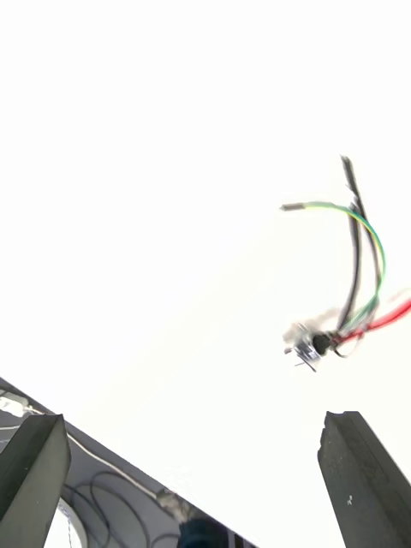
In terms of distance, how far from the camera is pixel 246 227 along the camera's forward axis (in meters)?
0.30

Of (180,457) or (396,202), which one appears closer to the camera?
(396,202)

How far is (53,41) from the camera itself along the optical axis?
312 millimetres

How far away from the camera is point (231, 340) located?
1.092 ft

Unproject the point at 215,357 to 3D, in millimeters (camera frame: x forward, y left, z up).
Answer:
(342, -13, -86)

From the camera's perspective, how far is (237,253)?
1.023 ft

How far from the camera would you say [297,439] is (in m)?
0.34

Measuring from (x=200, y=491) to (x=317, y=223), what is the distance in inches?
12.91

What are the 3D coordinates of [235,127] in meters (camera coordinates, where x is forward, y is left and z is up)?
(0.288, -0.029, 0.125)

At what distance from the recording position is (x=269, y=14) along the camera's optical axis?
263mm

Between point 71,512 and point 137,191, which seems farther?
point 71,512

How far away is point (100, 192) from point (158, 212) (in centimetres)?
6.5

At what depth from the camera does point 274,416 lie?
0.34 meters

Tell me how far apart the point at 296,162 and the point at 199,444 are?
0.31 m

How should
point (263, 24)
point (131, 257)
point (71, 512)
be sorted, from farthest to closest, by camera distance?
point (71, 512), point (131, 257), point (263, 24)

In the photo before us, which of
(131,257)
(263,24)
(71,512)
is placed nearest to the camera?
(263,24)

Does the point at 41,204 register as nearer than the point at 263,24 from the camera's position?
No

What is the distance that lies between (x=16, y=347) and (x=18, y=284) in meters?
0.08

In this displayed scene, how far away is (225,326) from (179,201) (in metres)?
0.13

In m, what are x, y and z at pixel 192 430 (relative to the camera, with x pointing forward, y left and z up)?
(0.369, 0.011, -0.174)

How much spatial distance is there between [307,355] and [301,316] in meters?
0.04

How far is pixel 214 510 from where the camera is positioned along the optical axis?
0.39 m

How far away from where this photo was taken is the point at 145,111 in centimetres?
30.5
